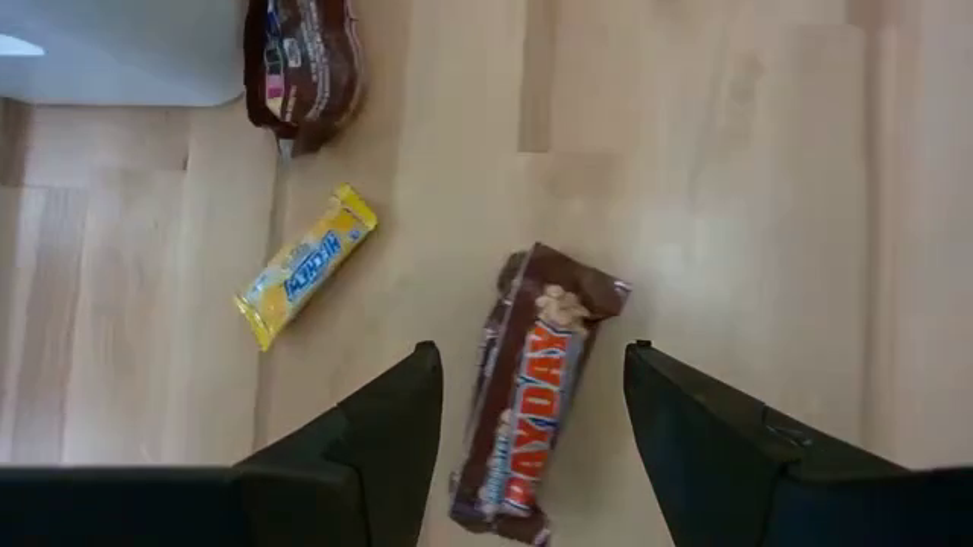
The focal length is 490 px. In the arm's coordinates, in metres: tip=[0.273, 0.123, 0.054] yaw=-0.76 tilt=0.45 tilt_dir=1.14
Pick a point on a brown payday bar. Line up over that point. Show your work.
Brown payday bar: pixel (529, 398)
Going straight down, the gripper lands at: (545, 351)
Error right in the image ≈ -0.005 m
Error up in the image ≈ -0.014 m
Image right, in the arm's axes = (cos(yaw), sin(yaw)) = (cos(-0.76), sin(-0.76)) = (0.725, -0.689)
Image up, in the arm's axes = (-sin(yaw), cos(yaw)) = (0.689, 0.725)
Move = error right * image right + error up * image up = -0.005 * (0.725, -0.689) + (-0.014) * (0.689, 0.725) = (-0.013, -0.007) m
Target = tip + move = (0.273, 0.123) + (-0.013, -0.007) = (0.260, 0.116) m
Distance to move = sqrt((-0.013)^2 + (-0.007)^2) = 0.015 m
Lined up to begin with (within 0.02 m)? 0.015 < 0.02, so yes
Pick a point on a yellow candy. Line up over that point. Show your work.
Yellow candy: pixel (304, 266)
Going straight down, the gripper lands at: (545, 351)
Error right in the image ≈ -0.086 m
Error up in the image ≈ 0.029 m
Image right, in the arm's axes = (cos(yaw), sin(yaw)) = (cos(-0.76), sin(-0.76)) = (0.725, -0.689)
Image up, in the arm's axes = (-sin(yaw), cos(yaw)) = (0.689, 0.725)
Move = error right * image right + error up * image up = -0.086 * (0.725, -0.689) + 0.029 * (0.689, 0.725) = (-0.042, 0.080) m
Target = tip + move = (0.273, 0.123) + (-0.042, 0.080) = (0.231, 0.203) m
Distance to move = sqrt((-0.042)^2 + 0.080^2) = 0.090 m
Lined up to begin with (within 0.02 m)? 0.090 >= 0.02, so no
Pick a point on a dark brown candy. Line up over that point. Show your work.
Dark brown candy: pixel (304, 69)
Going straight down, the gripper lands at: (545, 351)
Error right in the image ≈ -0.079 m
Error up in the image ≈ 0.093 m
Image right, in the arm's axes = (cos(yaw), sin(yaw)) = (cos(-0.76), sin(-0.76)) = (0.725, -0.689)
Image up, in the arm's axes = (-sin(yaw), cos(yaw)) = (0.689, 0.725)
Move = error right * image right + error up * image up = -0.079 * (0.725, -0.689) + 0.093 * (0.689, 0.725) = (0.007, 0.122) m
Target = tip + move = (0.273, 0.123) + (0.007, 0.122) = (0.280, 0.245) m
Distance to move = sqrt(0.007^2 + 0.122^2) = 0.122 m
Lined up to begin with (within 0.02 m)? 0.122 >= 0.02, so no
